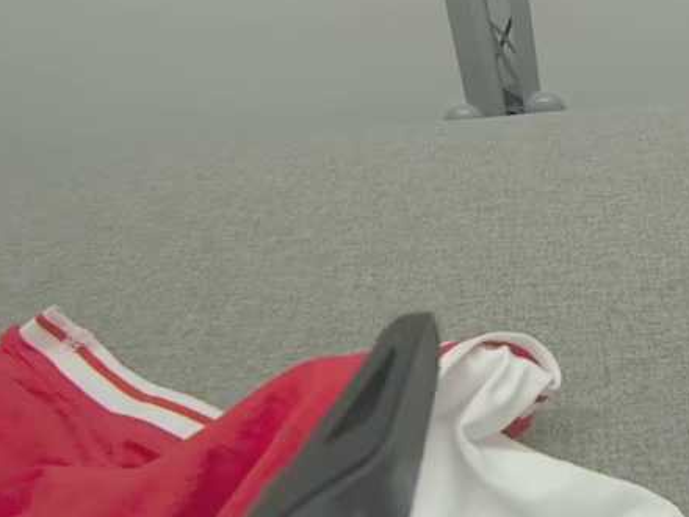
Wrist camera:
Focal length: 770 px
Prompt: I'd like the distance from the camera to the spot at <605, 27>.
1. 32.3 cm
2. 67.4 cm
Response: 2

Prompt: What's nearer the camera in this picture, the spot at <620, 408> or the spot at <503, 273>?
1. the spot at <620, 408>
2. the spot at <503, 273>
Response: 1

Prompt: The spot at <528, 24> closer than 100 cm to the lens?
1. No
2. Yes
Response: 2

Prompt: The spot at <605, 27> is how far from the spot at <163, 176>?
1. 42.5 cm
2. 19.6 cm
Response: 1

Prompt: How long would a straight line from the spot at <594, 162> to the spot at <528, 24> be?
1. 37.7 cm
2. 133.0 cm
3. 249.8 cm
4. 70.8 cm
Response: 1

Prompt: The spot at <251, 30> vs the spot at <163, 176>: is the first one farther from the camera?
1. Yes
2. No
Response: 1

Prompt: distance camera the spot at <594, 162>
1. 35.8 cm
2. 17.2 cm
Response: 1

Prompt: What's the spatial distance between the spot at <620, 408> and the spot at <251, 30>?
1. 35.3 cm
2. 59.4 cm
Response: 2

